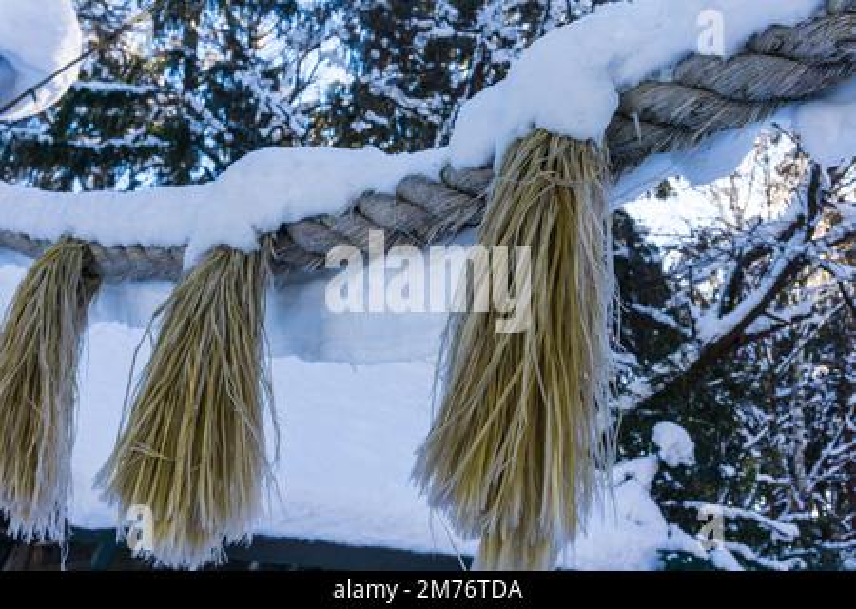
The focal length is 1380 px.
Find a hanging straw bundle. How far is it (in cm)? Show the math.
Location: (537, 372)
Edges: (499, 566), (567, 139)
Apparent span = sqrt((567 - 499)**2 + (566 - 139)**2) = 432 px
True span ~ 55.0 cm
Depth = focal length * true span / apparent span = 1380 * 55.0 / 432 = 175.7 cm
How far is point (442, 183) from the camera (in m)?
2.000
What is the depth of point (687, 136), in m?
1.825
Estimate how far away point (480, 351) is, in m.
1.788
